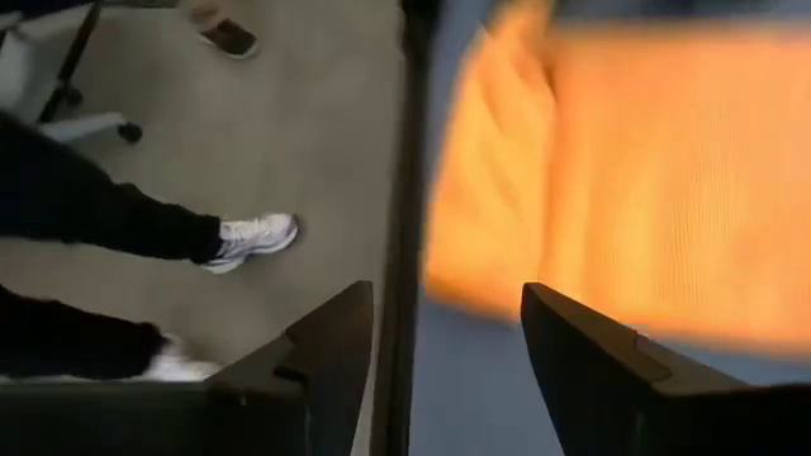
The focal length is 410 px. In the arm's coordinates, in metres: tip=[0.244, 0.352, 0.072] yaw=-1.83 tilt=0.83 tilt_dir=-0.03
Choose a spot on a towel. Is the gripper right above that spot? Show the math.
Towel: at (670, 165)
Where the gripper would land: (473, 344)
Gap right in the image ≈ 0.093 m
Gap up in the image ≈ 0.077 m
Image right, in the arm's axes = (cos(yaw), sin(yaw)) = (cos(-1.83), sin(-1.83)) = (-0.256, -0.967)
Image up, in the arm's axes = (-sin(yaw), cos(yaw)) = (0.967, -0.256)
Move = gap right · image right + gap up · image up = 0.093 · (-0.256, -0.967) + 0.077 · (0.967, -0.256) = (0.051, -0.110) m
Goal = tip + move = (0.244, 0.352) + (0.051, -0.110) = (0.295, 0.242) m
Length of the move = √(0.051² + (-0.110)²) = 0.121 m
Lined up (within 0.02 m)? 0.121 ≥ 0.02, so no
